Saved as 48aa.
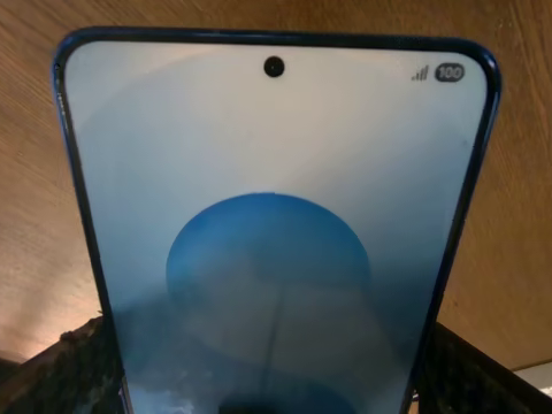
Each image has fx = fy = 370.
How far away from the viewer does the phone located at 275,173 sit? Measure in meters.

0.068 m

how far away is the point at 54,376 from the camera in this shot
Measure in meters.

0.066 m

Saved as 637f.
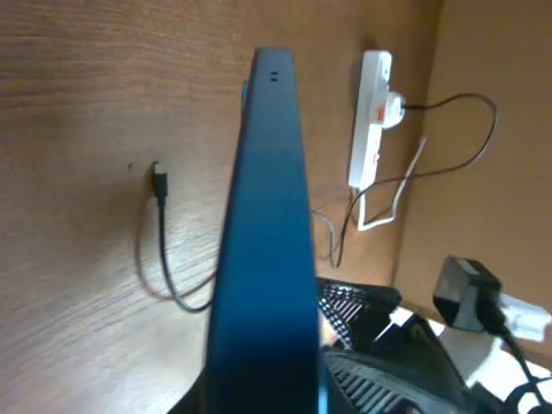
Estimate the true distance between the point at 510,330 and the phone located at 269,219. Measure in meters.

0.240 m

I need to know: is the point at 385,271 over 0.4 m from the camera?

yes

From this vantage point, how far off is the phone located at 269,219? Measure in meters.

0.076 m

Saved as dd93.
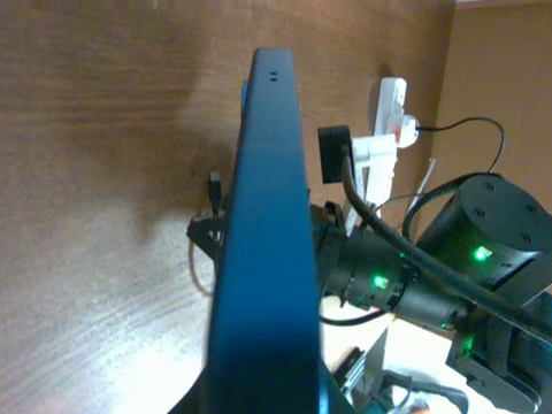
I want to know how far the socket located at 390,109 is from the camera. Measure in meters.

0.600 m

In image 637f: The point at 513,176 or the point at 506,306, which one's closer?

the point at 506,306

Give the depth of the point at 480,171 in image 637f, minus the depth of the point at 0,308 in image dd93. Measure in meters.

0.648 m

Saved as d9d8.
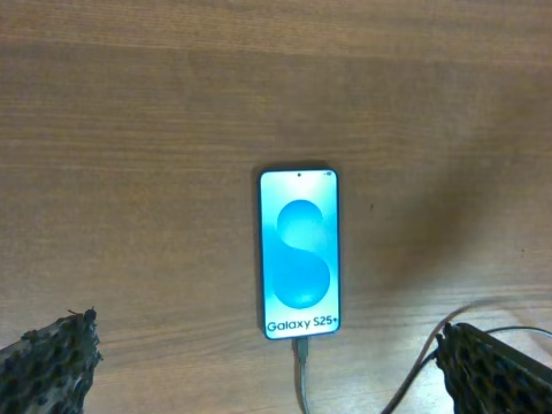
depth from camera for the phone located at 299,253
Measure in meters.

0.346 m

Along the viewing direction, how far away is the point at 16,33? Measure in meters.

0.291 m

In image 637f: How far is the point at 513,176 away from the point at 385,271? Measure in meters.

0.359 m

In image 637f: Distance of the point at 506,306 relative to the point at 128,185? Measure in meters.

0.271 m

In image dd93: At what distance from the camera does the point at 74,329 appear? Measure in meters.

0.254 m

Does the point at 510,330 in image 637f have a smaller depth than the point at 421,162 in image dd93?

yes

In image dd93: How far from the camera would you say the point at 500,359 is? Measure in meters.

0.241 m

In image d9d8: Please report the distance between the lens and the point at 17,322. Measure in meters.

0.306 m

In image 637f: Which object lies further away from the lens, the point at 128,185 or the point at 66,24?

the point at 128,185

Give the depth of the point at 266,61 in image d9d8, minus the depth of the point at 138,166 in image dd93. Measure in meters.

0.067 m

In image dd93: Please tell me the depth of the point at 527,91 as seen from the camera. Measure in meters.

0.819 m

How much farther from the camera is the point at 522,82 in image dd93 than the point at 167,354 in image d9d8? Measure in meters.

0.485 m

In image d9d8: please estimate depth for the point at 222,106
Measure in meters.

0.330 m

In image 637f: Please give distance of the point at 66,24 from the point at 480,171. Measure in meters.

0.880 m

